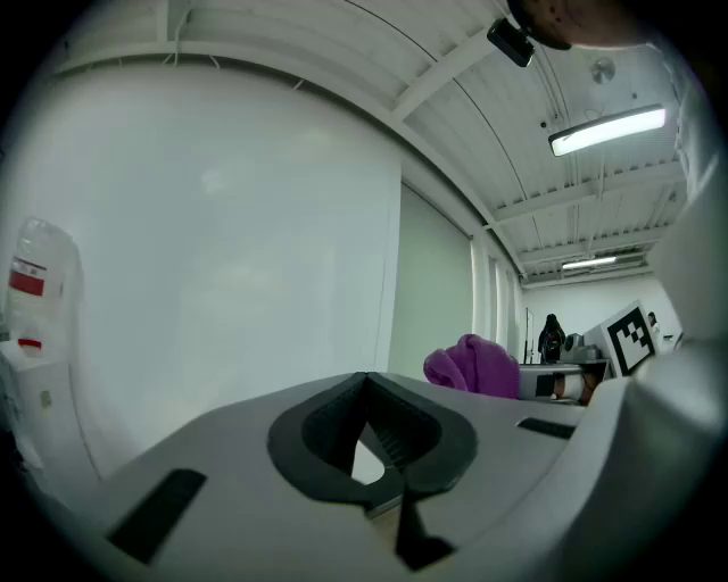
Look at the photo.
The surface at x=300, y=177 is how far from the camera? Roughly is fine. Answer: Approx. 762 mm.
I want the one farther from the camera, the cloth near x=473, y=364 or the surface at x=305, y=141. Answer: The surface at x=305, y=141.
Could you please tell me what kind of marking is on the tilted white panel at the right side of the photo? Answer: It has a black and white blocky square pattern that looks like a fiducial marker.
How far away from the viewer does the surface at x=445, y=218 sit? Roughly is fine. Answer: Approx. 1944 mm.
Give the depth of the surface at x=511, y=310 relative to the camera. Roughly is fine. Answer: Approx. 3035 mm.
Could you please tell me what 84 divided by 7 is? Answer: It is 12.
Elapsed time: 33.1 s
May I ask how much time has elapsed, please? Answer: The elapsed time is 33.1 seconds.
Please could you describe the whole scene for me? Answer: This is a wide, fisheye view of a bright indoor room with white walls and a white beamed ceiling with long light fixtures. A pale gripper with dark fingers fills the lower part of the view, and a purple, soft-looking bundle sits beyond it. Various items are gathered in the background on the right, and a clear container with red on its label is at the left edge.
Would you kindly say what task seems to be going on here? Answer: The task isn't clear from this view, as the gripper doesn't appear to be holding or handling anything.
